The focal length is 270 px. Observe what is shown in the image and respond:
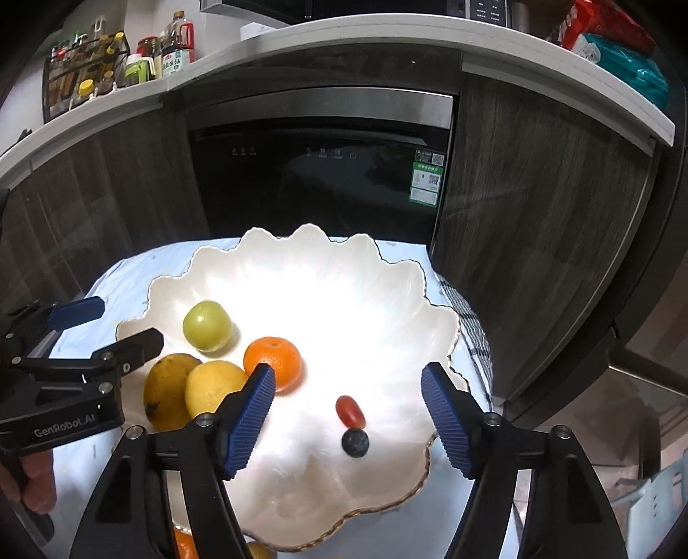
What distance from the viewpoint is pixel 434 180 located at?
0.35 metres

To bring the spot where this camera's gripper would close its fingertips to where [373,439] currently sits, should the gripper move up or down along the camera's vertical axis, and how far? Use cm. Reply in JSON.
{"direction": "down", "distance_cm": 6.6}

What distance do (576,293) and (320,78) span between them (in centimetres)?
54.6

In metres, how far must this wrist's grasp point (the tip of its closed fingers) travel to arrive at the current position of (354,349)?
0.11

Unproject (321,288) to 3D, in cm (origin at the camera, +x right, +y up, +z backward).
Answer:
(-2.7, 0.8, -27.2)

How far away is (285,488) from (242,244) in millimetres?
239

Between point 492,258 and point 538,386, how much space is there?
0.35 m

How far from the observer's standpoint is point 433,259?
1.433 ft

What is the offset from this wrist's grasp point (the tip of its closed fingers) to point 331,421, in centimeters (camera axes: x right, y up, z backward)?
(-1.4, -6.0, -5.9)

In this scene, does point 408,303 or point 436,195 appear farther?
point 436,195

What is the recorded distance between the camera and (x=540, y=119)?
216mm

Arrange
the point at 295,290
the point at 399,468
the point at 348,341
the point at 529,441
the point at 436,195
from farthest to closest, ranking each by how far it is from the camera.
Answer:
1. the point at 436,195
2. the point at 295,290
3. the point at 348,341
4. the point at 399,468
5. the point at 529,441

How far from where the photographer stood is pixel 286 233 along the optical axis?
0.55m

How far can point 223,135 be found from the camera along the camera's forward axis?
44.3cm

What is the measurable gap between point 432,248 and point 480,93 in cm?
26.3

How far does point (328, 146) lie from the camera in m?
0.38

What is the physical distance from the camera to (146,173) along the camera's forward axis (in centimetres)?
44.8

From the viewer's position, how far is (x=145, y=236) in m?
0.51

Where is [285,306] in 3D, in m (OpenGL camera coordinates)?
(-0.065, -0.011, -0.271)

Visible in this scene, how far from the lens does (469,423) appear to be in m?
0.07

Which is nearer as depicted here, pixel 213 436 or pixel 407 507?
pixel 213 436

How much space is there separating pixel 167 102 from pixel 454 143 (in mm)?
644

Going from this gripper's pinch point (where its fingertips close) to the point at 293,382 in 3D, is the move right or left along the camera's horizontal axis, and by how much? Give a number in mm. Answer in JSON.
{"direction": "left", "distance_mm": 43}

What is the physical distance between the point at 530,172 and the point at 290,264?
339 millimetres

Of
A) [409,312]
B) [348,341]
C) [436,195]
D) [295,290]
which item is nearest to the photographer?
[409,312]

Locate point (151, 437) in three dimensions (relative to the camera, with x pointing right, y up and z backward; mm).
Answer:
(-66, -48, -61)

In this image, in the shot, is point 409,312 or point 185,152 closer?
point 409,312
